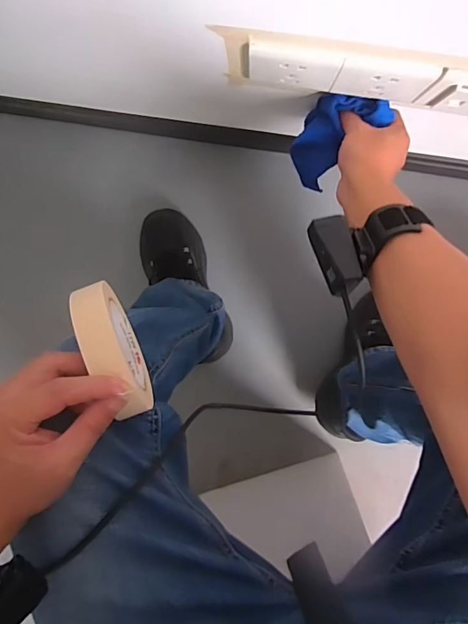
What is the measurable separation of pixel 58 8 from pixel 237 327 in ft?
2.163

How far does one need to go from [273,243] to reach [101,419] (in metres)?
0.580

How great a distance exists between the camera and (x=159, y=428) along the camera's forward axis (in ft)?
1.294

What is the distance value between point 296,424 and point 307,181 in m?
0.529

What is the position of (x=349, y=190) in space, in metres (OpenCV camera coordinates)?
(0.116, -0.123, 0.435)

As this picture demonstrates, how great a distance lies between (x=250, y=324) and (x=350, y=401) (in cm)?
25.4

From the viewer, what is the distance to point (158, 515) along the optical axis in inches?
14.28

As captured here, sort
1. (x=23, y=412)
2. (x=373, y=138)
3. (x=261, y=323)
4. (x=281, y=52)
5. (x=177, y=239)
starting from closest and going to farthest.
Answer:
(x=23, y=412) < (x=281, y=52) < (x=373, y=138) < (x=177, y=239) < (x=261, y=323)

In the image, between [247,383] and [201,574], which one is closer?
[201,574]

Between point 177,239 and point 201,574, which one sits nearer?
point 201,574

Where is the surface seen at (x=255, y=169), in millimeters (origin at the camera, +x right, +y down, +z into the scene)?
(39, -258, 774)

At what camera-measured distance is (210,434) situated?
870 millimetres

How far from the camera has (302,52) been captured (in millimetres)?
383

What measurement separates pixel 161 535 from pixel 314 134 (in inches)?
16.96

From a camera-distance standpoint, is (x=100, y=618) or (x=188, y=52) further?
(x=188, y=52)

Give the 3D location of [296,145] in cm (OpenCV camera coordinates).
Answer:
(7.3, -19.6, 50.2)

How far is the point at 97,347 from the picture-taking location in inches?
11.80

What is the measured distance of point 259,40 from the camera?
37.4 cm

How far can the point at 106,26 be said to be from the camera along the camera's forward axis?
0.742 meters

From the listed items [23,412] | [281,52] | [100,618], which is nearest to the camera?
[23,412]

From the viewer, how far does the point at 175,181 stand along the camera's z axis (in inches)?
31.31

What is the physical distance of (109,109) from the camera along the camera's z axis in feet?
2.583

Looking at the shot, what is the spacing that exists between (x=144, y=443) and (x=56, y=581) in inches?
4.45
